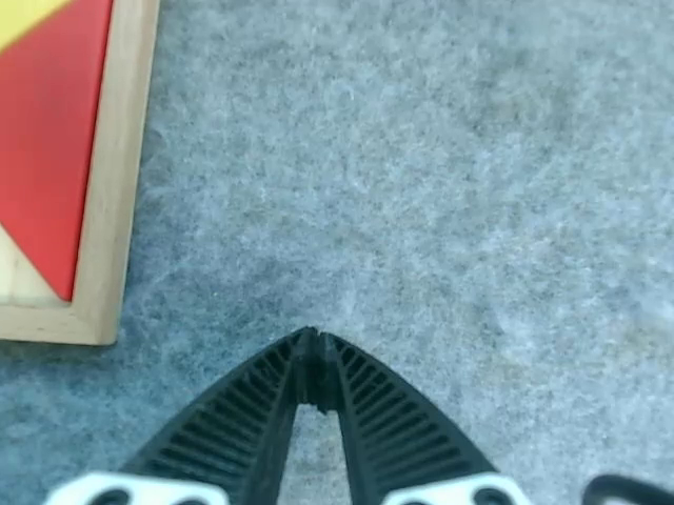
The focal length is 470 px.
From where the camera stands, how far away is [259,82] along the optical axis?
0.15 m

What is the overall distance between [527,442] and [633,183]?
8.4 cm

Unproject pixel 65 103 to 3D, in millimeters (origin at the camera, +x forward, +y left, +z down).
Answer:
(134, 80, -42)

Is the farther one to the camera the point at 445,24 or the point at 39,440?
the point at 445,24

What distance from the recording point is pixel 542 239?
14.3 cm

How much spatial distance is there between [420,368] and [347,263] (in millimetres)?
37

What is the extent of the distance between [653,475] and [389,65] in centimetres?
14.4

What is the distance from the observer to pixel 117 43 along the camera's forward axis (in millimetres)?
138

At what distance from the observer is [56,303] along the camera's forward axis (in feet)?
0.43

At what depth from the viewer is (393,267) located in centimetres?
14.1

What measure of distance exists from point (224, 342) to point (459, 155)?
0.09 metres

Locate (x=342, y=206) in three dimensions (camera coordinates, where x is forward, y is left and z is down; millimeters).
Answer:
(143, 2, -14)

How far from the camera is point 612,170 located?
146 mm

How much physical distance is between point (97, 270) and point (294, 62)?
0.08 meters

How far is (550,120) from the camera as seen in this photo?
148 mm

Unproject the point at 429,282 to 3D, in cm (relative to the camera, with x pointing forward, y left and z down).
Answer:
(14.1, -2.3, 0.9)

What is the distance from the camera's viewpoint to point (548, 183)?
0.477ft

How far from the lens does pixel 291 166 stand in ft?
0.47

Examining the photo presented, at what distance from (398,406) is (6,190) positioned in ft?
0.39
